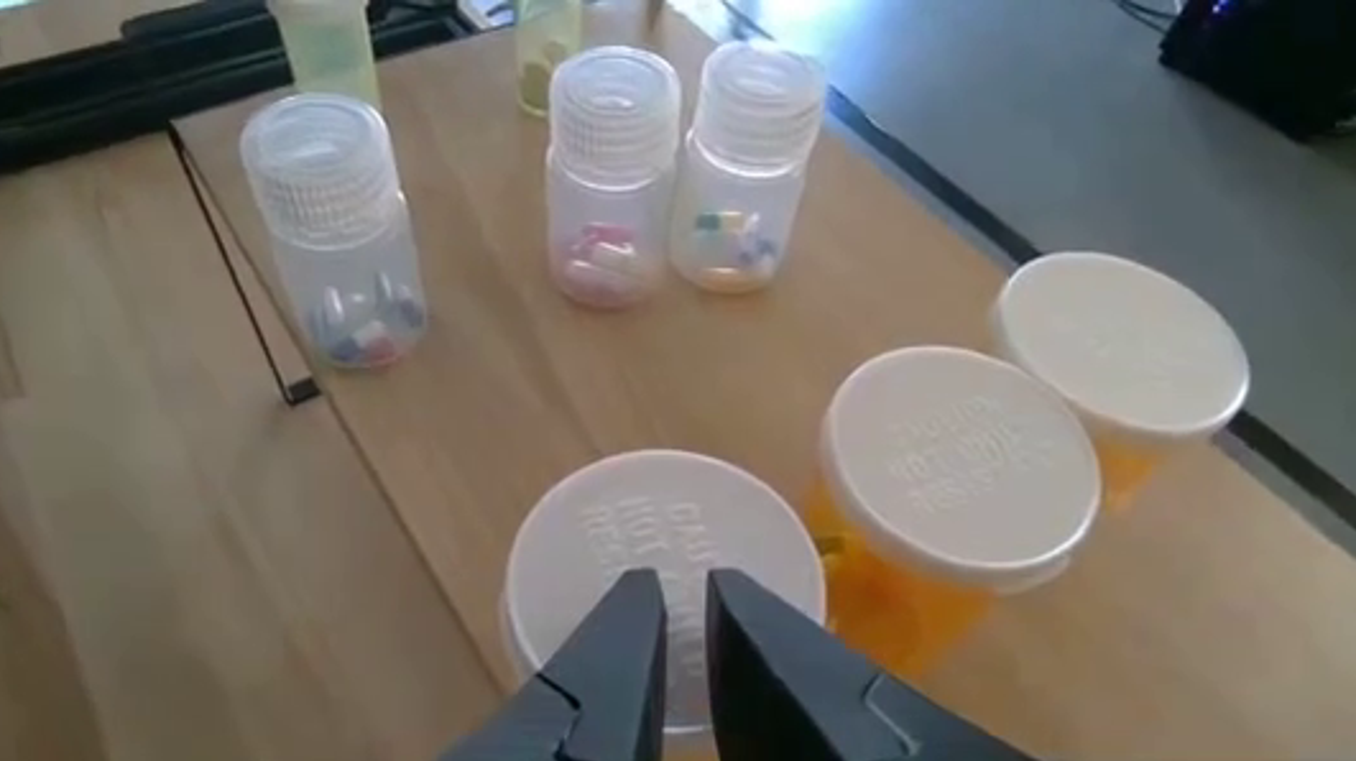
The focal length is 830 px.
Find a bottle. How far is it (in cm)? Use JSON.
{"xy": [320, 162], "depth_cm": 17.8}
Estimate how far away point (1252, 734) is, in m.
0.18
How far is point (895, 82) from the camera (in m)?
2.16
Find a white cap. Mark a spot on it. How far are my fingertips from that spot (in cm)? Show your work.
Where the fingertips would meet: pixel (696, 600), depth ≈ 10.9 cm
White cap: pixel (961, 463), depth ≈ 13.6 cm
Forward = object depth - fingertip depth = 13.6 - 10.9 = 2.7 cm
Right of the fingertips ≈ 4.6 cm
Down from the fingertips ≈ -1.8 cm
Straight-line distance = √(forward² + right² + down²) = √(2.7² + 4.6² + (-1.8)²) = 5.6 cm
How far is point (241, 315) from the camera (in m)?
0.42
